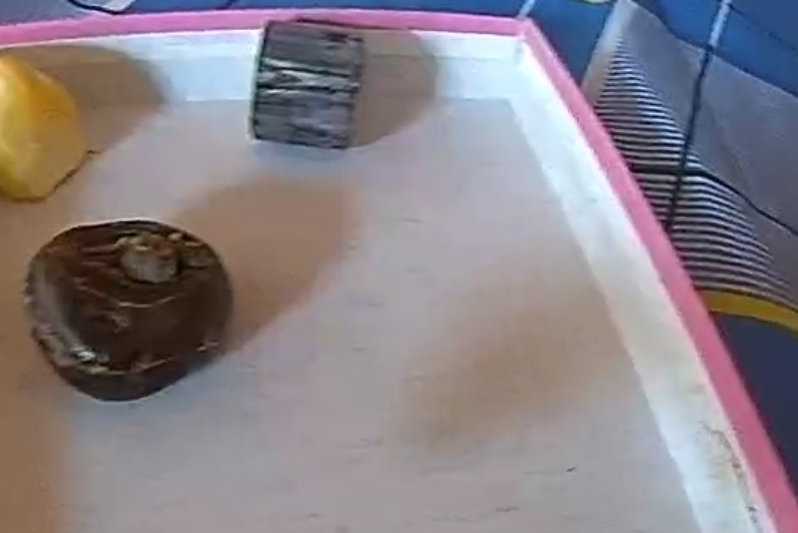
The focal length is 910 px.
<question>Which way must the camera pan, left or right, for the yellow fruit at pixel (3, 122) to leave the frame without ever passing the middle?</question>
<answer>right</answer>
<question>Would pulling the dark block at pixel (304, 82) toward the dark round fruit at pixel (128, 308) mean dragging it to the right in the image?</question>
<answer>no</answer>
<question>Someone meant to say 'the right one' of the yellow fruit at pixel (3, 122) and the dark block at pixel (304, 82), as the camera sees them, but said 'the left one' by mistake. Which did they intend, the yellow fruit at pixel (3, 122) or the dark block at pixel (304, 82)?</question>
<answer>the dark block</answer>
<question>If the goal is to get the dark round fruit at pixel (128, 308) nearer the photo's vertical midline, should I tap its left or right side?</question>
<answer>left</answer>
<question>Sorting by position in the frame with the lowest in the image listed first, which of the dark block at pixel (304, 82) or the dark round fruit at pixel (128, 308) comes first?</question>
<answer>the dark round fruit</answer>
